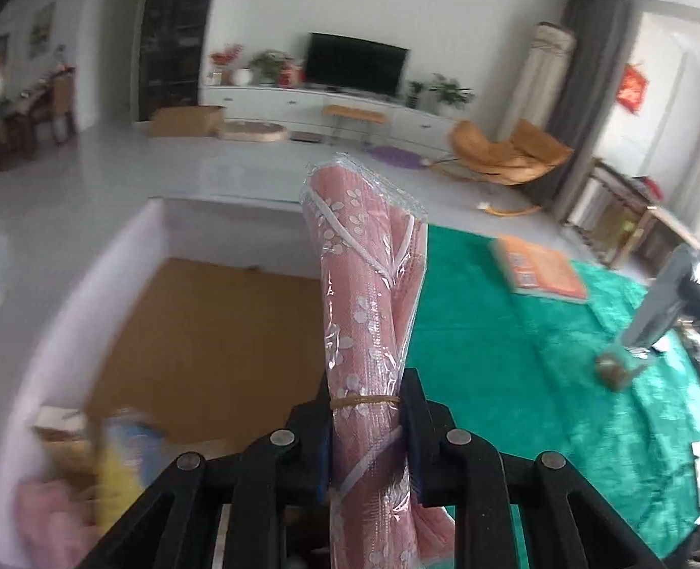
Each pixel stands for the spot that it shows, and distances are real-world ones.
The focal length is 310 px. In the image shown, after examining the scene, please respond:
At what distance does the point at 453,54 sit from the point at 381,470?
3109 millimetres

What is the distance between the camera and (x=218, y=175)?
1.796 m

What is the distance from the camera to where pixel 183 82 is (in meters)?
2.203

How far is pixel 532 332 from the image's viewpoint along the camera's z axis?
1.387ft

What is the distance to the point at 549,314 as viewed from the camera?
46.5 cm

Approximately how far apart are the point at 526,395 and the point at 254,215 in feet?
1.316

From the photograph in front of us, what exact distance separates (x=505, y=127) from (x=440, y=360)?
289.7 cm

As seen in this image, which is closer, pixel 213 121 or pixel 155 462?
pixel 155 462

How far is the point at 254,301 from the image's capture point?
36.7 centimetres

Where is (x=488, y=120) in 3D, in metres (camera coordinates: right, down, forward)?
(1.308, -1.605, 2.512)

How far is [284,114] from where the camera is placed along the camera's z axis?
2.416m

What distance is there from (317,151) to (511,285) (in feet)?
7.038

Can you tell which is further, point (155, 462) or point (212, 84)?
point (212, 84)

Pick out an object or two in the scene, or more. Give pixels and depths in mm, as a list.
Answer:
- open white box [126, 253]: 314 mm
- rolled pink cloth [369, 334]: 100 mm
- green cloth [541, 355]: 389 mm
- orange book [539, 268]: 524 mm

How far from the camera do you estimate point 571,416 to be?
31.4 cm

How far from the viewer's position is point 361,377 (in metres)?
0.094

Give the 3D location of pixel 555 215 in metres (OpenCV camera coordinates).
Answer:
(1.793, -0.628, 2.284)

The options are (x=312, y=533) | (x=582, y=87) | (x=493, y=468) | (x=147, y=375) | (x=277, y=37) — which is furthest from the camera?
(x=277, y=37)
